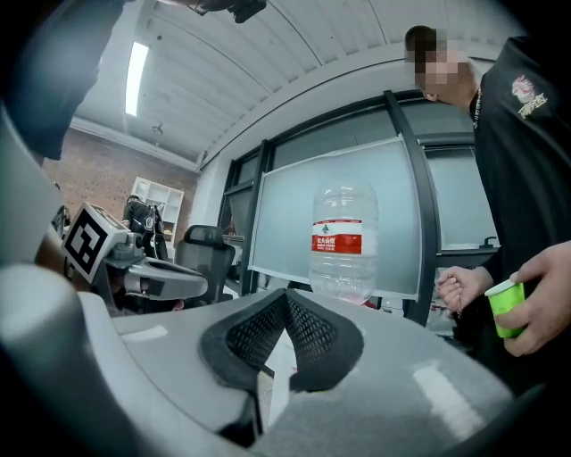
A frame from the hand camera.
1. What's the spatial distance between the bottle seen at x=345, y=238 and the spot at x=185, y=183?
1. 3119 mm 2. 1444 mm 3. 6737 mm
1
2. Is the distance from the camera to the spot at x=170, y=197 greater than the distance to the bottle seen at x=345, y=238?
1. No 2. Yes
2
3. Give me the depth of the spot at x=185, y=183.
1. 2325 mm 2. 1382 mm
1
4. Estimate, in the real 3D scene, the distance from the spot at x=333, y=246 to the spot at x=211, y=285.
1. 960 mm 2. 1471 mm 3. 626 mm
1
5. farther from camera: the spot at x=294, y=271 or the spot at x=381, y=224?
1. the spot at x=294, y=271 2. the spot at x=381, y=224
1
